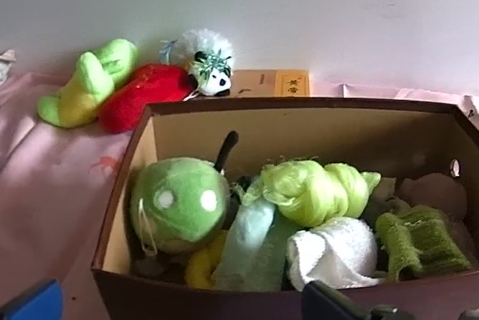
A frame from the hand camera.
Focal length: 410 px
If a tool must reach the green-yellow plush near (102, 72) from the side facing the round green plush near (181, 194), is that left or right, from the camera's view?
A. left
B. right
B
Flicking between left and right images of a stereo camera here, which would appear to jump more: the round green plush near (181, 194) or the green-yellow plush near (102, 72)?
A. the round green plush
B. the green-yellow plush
A
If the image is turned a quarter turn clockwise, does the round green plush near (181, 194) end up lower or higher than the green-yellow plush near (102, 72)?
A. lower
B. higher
A
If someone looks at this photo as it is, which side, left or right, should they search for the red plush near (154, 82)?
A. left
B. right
A
